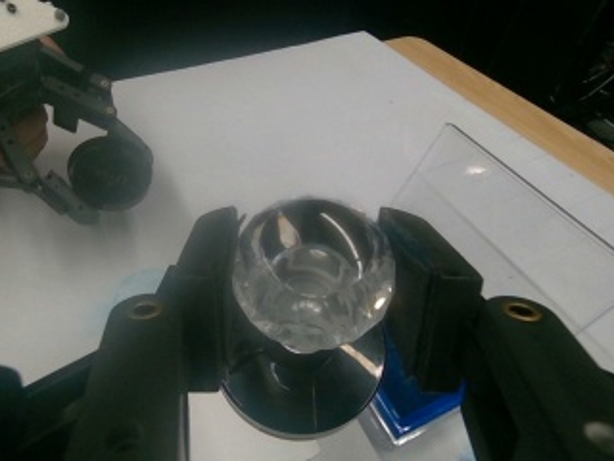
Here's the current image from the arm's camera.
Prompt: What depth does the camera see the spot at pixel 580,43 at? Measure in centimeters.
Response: About 142.2 cm

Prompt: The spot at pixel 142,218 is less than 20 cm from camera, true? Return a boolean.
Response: False

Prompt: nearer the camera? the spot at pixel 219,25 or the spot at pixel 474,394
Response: The spot at pixel 474,394

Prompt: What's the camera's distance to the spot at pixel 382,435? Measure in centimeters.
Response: About 22.3 cm

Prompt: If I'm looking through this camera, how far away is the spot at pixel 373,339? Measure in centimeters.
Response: About 10.4 cm

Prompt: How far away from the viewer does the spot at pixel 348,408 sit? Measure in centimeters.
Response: About 9.6 cm

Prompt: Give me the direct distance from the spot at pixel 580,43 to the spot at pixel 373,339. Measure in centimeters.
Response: About 170.1 cm

